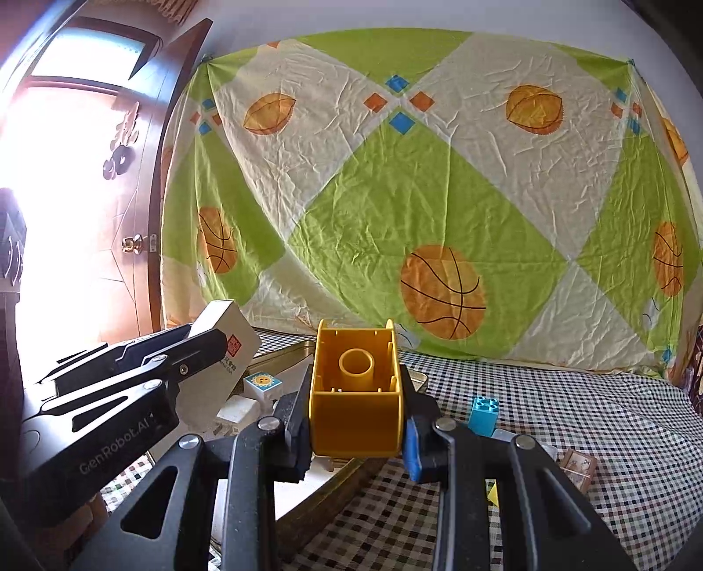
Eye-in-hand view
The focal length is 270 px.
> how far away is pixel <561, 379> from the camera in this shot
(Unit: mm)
362 millimetres
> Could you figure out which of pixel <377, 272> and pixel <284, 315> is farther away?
pixel <284, 315>
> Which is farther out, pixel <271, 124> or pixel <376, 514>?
pixel <271, 124>
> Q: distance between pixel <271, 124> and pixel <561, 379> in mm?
770 millimetres
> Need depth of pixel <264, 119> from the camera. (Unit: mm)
479 millimetres
